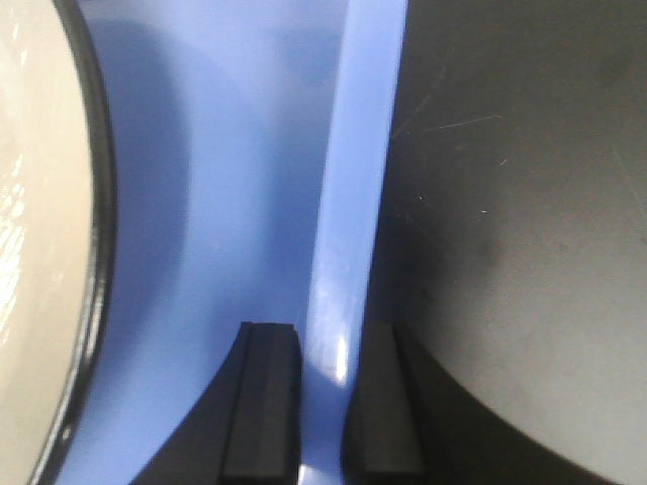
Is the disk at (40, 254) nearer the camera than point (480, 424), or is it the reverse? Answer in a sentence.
That would be point (480, 424).
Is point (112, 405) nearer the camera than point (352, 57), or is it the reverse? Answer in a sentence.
That would be point (352, 57).
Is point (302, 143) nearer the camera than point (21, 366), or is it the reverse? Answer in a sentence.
That would be point (21, 366).
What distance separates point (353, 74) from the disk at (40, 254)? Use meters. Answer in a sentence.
It comes to 0.098 m.
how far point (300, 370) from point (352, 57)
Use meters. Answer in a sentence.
I'd say 0.064 m.
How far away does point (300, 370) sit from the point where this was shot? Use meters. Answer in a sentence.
Its depth is about 0.097 m.
